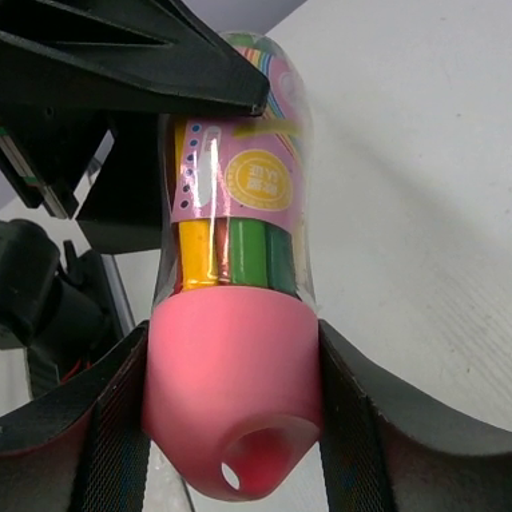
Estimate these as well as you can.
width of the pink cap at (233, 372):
3.9 centimetres
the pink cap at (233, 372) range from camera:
10.8 centimetres
